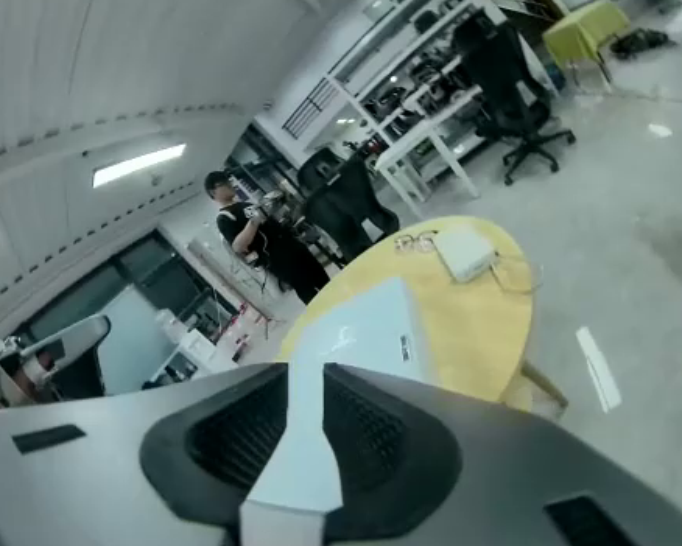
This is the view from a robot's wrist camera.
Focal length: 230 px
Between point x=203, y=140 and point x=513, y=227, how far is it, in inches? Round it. 164 in
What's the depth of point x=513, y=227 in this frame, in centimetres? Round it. 137 cm
